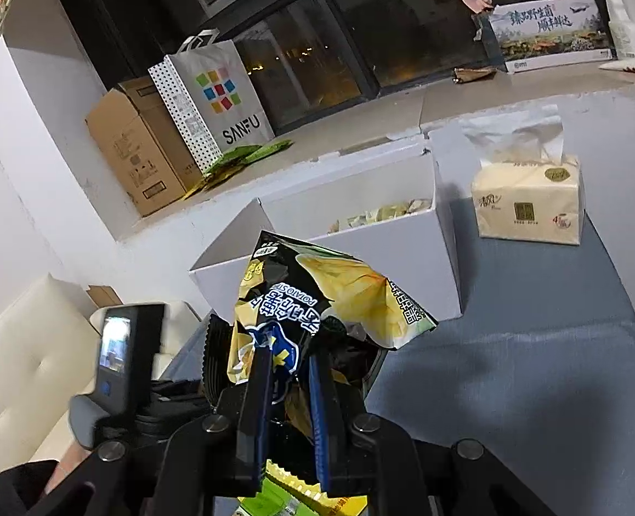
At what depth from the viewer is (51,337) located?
965mm

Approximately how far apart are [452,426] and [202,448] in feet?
0.698

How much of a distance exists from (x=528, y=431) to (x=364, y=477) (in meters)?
0.196

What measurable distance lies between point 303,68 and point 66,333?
1.307 metres

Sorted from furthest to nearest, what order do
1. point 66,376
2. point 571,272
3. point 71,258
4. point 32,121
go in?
point 71,258 → point 66,376 → point 32,121 → point 571,272

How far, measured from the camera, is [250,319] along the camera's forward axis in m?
0.130

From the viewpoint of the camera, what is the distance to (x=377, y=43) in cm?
84.3

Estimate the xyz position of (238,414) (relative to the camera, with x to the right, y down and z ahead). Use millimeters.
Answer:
(-21, 43, 83)

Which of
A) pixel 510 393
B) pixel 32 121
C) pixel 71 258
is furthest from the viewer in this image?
pixel 71 258

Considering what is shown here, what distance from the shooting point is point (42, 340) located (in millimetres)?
928

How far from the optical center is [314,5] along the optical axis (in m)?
0.817

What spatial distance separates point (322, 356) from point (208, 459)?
0.180ft

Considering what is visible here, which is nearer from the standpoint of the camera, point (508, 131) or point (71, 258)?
point (508, 131)

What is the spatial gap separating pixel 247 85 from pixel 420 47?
571mm

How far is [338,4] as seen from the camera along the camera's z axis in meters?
0.799

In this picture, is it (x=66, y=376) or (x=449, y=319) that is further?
(x=66, y=376)

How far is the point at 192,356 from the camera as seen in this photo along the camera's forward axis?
43.6cm

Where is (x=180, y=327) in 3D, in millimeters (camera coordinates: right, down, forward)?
(-395, 201, 903)

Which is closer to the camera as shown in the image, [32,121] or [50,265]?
[32,121]

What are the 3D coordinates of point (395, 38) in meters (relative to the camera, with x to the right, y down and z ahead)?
(0.241, -0.639, 0.814)

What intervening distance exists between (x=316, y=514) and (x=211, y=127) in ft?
3.021

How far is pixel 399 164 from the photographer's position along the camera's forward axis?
43.0 cm

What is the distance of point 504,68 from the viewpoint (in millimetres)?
588
